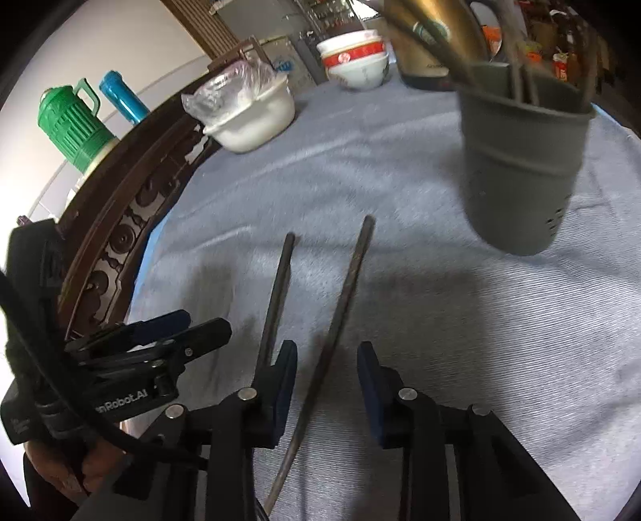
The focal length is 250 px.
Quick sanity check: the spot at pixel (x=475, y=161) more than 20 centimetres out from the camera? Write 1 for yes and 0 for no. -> 0
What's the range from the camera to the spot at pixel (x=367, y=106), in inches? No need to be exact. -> 12 inches
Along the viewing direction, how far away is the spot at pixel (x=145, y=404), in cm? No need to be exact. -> 8 centimetres
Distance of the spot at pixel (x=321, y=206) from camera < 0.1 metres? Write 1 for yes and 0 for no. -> 0
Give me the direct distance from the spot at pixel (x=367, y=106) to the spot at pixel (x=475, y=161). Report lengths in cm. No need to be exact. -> 29 centimetres
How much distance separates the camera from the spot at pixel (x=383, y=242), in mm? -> 169 millimetres
